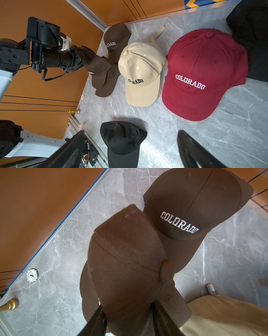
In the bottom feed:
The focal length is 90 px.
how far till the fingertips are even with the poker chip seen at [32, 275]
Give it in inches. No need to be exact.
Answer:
6 in from the fingertips.
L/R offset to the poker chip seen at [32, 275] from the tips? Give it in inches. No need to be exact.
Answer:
It's 12 in to the left.
